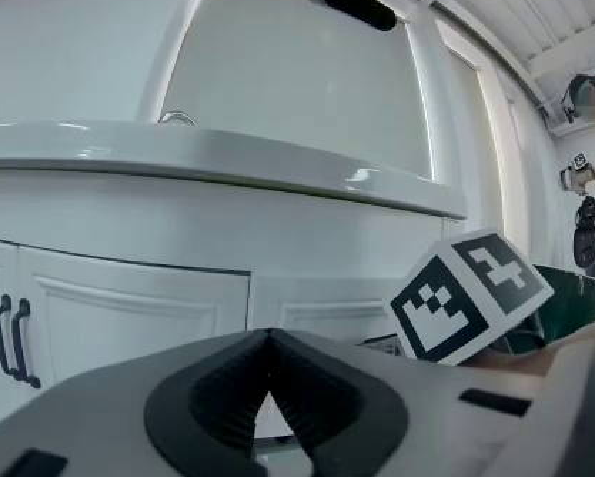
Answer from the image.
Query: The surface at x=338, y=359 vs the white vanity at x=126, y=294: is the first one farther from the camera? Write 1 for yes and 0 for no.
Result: 0
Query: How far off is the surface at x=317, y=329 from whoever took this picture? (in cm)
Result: 24.4 cm.
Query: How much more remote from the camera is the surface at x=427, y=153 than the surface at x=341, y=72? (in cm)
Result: 18.2 cm.
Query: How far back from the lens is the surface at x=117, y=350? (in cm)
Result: 17.4 cm.
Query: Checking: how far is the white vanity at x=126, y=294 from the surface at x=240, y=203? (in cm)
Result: 15.7 cm.
